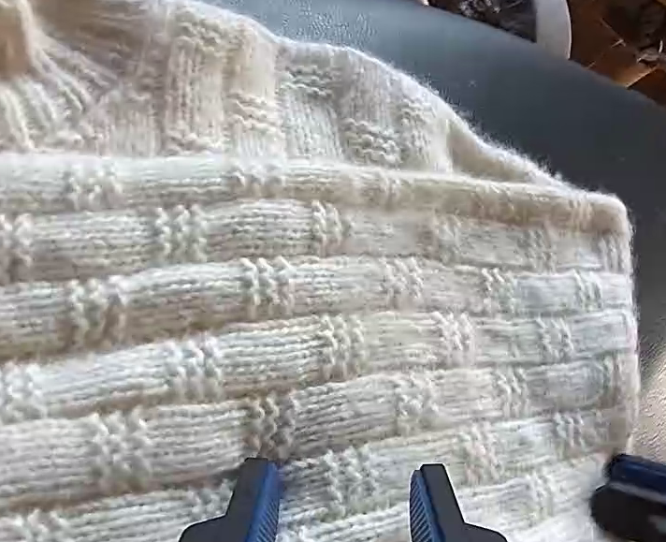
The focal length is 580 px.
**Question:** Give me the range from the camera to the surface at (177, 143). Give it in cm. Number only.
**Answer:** 13.7

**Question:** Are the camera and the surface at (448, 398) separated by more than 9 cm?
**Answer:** yes

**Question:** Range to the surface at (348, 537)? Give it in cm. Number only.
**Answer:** 11.8

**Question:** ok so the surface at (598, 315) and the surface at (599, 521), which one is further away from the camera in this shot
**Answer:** surface at (598, 315)

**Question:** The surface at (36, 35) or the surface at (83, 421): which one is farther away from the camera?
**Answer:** surface at (36, 35)

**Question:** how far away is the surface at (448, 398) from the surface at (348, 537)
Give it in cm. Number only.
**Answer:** 4.5

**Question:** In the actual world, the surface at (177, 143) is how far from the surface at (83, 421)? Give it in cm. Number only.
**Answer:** 7.1

